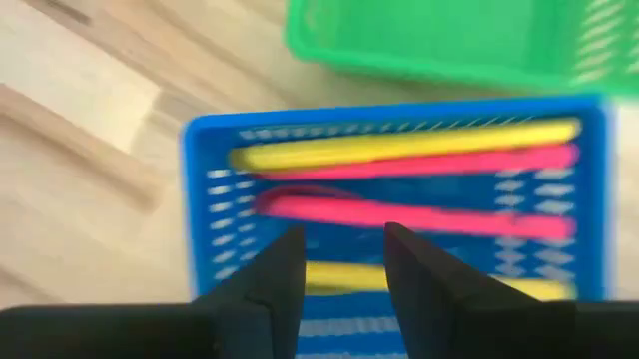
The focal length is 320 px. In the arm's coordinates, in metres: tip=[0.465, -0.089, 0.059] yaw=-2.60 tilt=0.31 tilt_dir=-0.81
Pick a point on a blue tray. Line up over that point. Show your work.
Blue tray: at (200, 179)
Spot straight below the gripper: (348, 215)
Offset right in the image ≈ -0.056 m
Offset up in the image ≈ 0.018 m
Image right, in the arm's axes = (cos(yaw), sin(yaw)) = (cos(-2.60), sin(-2.60)) = (-0.857, -0.516)
Image up, in the arm's axes = (-sin(yaw), cos(yaw)) = (0.516, -0.857)
Move = offset right · image right + offset up · image up = -0.056 · (-0.857, -0.516) + 0.018 · (0.516, -0.857) = (0.057, 0.013) m
Target = tip + move = (0.465, -0.089) + (0.057, 0.013) = (0.522, -0.076) m
Length of the move = √(0.057² + 0.013²) = 0.058 m
Lined up before moving (within 0.02 m)? 0.058 ≥ 0.02, so no
